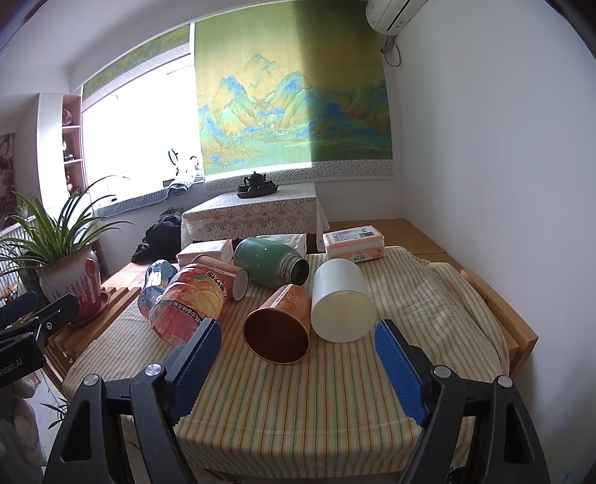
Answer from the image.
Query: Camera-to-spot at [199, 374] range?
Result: About 78 mm
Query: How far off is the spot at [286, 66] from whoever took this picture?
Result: About 1465 mm
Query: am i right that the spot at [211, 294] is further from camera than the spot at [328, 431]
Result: Yes
